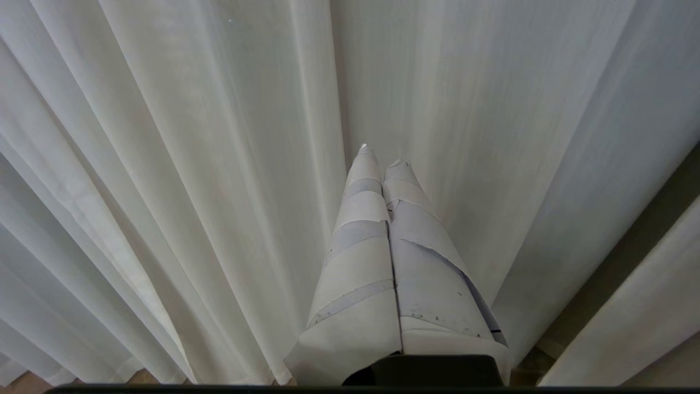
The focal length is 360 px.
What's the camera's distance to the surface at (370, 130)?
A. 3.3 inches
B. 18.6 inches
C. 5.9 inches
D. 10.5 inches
B. 18.6 inches
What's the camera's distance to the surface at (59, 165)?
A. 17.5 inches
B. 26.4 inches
A. 17.5 inches
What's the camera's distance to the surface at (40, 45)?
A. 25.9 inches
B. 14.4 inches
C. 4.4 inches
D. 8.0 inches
B. 14.4 inches
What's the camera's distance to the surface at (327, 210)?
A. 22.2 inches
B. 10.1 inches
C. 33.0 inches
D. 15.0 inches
A. 22.2 inches
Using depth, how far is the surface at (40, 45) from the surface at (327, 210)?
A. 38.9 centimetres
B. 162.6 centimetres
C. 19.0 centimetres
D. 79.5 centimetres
A. 38.9 centimetres
